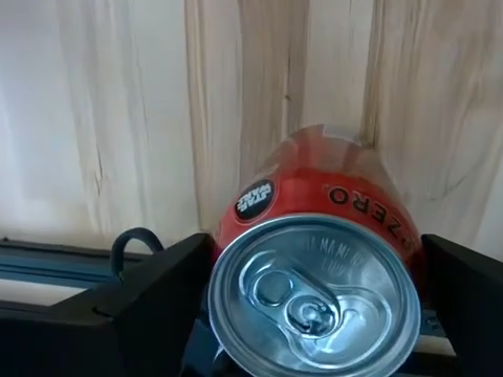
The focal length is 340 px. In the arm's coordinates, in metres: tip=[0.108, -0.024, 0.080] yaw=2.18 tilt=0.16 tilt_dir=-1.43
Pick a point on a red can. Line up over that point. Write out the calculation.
Red can: pixel (314, 274)
Spot straight below the gripper: (328, 180)
Offset right in the picture ≈ 0.001 m
Offset up in the picture ≈ 0.008 m (measured in the arm's xy plane; from this camera angle, the point appears below the landing spot)
Picture right, in the arm's axes = (cos(yaw), sin(yaw)) = (cos(2.18), sin(2.18)) = (-0.572, 0.820)
Picture up, in the arm's axes = (-sin(yaw), cos(yaw)) = (-0.820, -0.572)
Move = offset right · picture right + offset up · picture up = 0.001 · (-0.572, 0.820) + 0.008 · (-0.820, -0.572) = (-0.007, -0.004) m
Target = tip + move = (0.108, -0.024) + (-0.007, -0.004) = (0.101, -0.028) m
Distance to move = √((-0.007)² + (-0.004)²) = 0.008 m
Lined up to begin with (within 0.02 m)? 0.008 < 0.02, so yes
